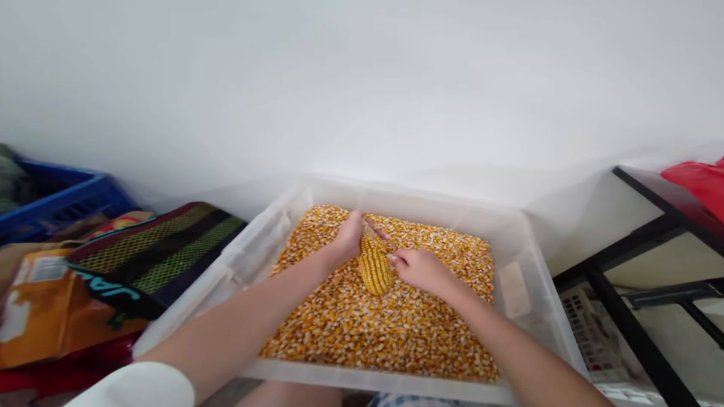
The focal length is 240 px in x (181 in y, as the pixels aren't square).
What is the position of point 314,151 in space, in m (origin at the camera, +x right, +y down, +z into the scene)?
(-0.159, -0.250, 0.891)

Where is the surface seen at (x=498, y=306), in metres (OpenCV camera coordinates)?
(0.284, 0.286, 0.468)

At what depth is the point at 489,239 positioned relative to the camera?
0.569m

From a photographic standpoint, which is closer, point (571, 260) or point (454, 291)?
point (454, 291)

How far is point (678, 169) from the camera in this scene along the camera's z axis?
217mm

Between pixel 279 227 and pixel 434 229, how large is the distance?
32.9 cm

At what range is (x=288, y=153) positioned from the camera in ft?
2.923

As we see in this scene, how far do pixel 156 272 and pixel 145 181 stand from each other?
21.33 inches

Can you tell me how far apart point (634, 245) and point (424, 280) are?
393 mm

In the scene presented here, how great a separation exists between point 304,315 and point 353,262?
0.435ft

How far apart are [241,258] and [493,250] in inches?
19.92

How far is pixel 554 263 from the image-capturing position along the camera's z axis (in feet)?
2.165

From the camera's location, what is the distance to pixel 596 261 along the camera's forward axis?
1.312ft

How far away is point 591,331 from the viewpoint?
62.6cm

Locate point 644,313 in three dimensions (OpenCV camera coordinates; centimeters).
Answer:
(91.8, 49.0, 63.2)

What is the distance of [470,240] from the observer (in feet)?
1.830

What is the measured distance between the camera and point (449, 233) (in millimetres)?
564

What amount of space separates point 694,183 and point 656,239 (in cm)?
18.0

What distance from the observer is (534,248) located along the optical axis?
0.393 meters
